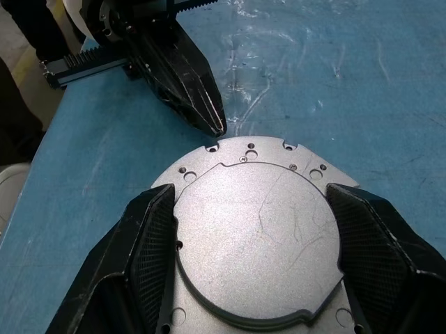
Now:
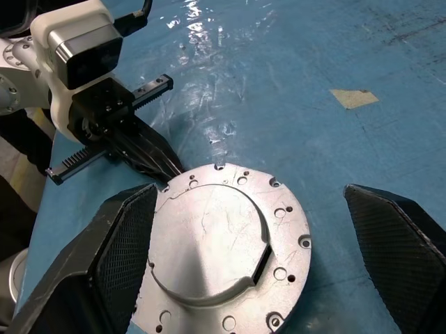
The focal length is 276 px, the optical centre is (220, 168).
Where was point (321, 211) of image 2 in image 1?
hidden
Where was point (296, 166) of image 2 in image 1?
[395, 187]
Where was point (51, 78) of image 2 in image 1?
out of view
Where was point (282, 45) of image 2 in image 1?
[400, 22]
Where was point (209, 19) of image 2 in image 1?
out of view
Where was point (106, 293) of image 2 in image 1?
on the gripper
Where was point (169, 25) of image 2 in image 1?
out of view
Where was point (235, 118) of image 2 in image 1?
[324, 97]
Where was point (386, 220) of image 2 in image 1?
on the gripper
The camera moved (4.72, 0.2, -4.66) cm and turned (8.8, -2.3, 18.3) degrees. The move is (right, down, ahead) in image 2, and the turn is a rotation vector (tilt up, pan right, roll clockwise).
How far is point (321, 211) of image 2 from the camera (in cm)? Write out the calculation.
Match in image 1: hidden, so can't triangulate
Depth ≈ 16.1 cm
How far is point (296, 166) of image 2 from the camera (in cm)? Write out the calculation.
Match in image 1: (395, 187)
Lens distortion: small
With the camera's turn undone = (395, 187) rotated by (-8.8, 2.3, -18.3) degrees = (416, 170)
Shift in x = 416 - 296 = 120 px
Pixels from centre = 416 - 220 = 196 px
Depth = (focal length * move right - pixels from centre * move ahead) / shift = (276 * 4.72 - 196 * (-4.66)) / 120 = (1302.72 - (-913.36)) / 120 = 2216.08 / 120 = 18.5 cm
